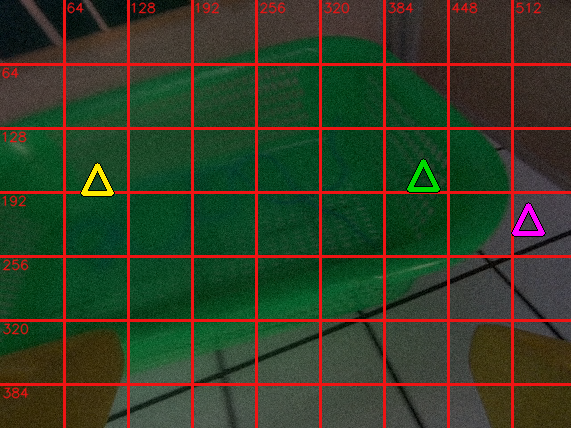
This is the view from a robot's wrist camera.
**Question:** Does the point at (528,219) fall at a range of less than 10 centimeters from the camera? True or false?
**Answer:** False.

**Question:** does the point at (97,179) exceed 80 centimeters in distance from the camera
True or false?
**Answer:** False.

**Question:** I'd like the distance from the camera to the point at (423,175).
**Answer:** About 23.3 centimeters.

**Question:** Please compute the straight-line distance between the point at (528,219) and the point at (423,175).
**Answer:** About 10.3 centimeters.

